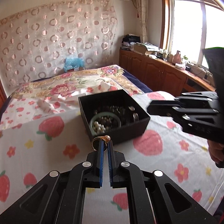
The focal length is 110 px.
Query: Farther one, pixel column 98, row 158 or the black open box at column 140, row 127?
Result: The black open box at column 140, row 127.
Query: Camera-wise, pixel column 139, row 31 or pixel column 92, row 78, which is closer?
Result: Pixel column 92, row 78.
Query: How far into the scene is pixel column 155, row 172, counting from the camera? I need it in m.
Result: About 0.066 metres.
